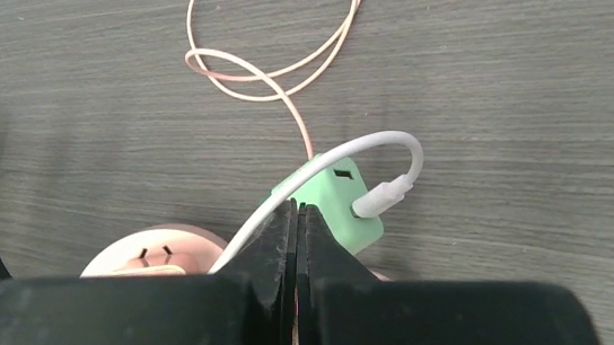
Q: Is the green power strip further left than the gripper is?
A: No
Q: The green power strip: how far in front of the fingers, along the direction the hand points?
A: 1.0 in
